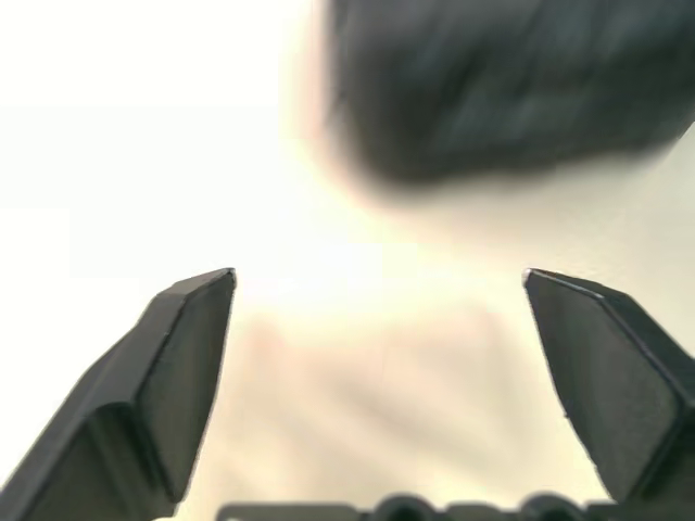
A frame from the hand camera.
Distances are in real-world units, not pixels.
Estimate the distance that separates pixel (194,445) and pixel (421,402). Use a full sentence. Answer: The vector from pixel (194,445) to pixel (421,402) has a length of 6.3 cm.
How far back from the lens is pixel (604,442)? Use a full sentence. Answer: In camera coordinates, pixel (604,442) has a depth of 7.3 cm.
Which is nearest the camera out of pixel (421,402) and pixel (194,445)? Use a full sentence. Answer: The nearer to the camera, of pixel (421,402) and pixel (194,445), is pixel (194,445).
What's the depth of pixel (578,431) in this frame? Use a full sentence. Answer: Pixel (578,431) has a depth from the camera of 8.0 cm.
